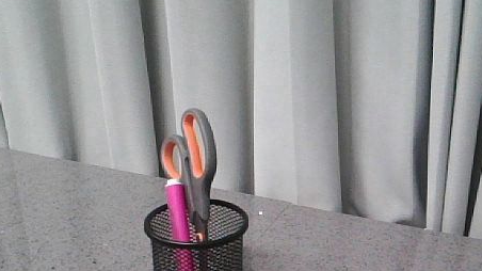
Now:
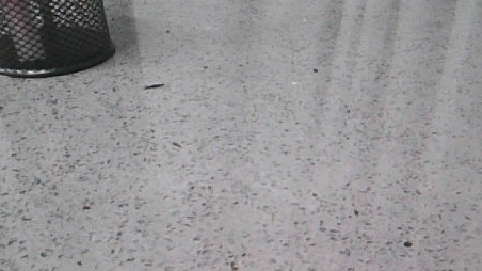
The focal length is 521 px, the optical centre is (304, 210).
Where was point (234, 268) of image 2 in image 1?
out of view
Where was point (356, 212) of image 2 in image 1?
out of view
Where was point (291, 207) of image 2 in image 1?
out of view
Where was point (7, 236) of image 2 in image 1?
out of view
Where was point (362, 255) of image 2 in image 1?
out of view
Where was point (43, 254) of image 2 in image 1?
out of view
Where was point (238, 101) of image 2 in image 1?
out of view
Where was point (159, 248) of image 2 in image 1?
out of view
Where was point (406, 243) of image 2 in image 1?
out of view
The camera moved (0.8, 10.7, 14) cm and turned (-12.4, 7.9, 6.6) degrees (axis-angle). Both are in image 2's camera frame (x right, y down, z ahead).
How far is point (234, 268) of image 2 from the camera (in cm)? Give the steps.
In image 1: out of view, so can't triangulate
Estimated depth ≈ 19.5 cm
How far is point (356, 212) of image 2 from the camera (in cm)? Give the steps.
In image 1: out of view, so can't triangulate
Estimated depth ≈ 22.5 cm
